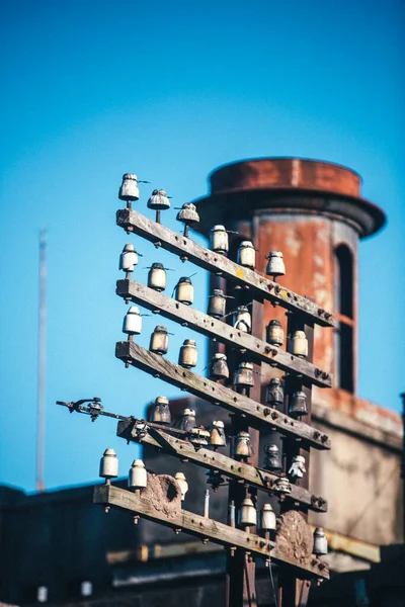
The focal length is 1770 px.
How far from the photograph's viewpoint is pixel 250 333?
24.0 meters

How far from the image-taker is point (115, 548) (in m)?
31.5

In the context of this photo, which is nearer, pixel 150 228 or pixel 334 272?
pixel 150 228

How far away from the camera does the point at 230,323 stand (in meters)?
26.9

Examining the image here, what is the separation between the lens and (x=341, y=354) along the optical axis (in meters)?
35.0

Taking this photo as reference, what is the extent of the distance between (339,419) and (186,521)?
35.3 feet

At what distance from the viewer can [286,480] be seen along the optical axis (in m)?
24.1

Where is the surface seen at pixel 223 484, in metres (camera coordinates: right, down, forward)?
(0.27, 2.39, 23.45)

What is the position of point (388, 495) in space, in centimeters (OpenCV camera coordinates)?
(356, 368, 3397)

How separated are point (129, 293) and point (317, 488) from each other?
1098cm

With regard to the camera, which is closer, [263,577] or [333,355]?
[263,577]

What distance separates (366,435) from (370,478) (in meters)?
0.81

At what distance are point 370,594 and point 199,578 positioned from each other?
188 inches

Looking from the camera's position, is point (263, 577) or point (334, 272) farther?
point (334, 272)

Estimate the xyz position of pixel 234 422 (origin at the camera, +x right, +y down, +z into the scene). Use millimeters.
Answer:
(430, 1604, 23875)

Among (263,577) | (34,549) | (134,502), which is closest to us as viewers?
(134,502)

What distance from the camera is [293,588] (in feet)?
79.8

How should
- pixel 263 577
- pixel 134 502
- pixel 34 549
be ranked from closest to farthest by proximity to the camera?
pixel 134 502 < pixel 263 577 < pixel 34 549

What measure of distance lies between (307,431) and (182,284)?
3276 mm

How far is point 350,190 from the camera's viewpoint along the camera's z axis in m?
34.6

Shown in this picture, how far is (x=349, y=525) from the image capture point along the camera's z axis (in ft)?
106

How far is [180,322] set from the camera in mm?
22625

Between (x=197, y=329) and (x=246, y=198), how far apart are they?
37.6ft
